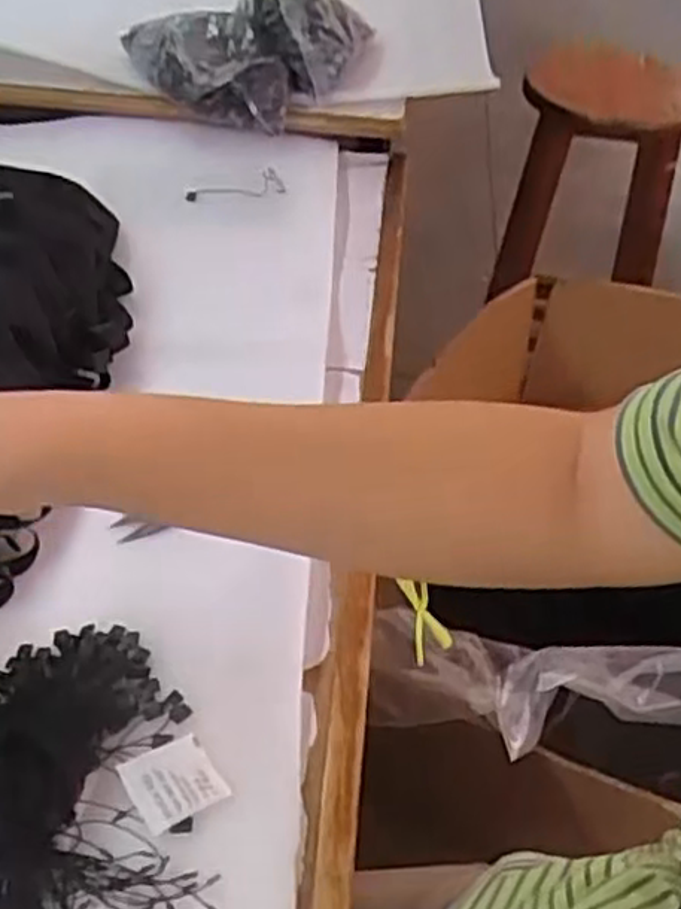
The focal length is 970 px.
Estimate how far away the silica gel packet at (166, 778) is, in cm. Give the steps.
Opposite edges: (132, 806), (209, 758)
Real span ≈ 4.3 cm
Span in the image = √((209 − 132)² + (806 − 758)²) = 91 px
Depth = focal length × real span / span in the image = 970 × 4.3 / 91 = 45.8 cm
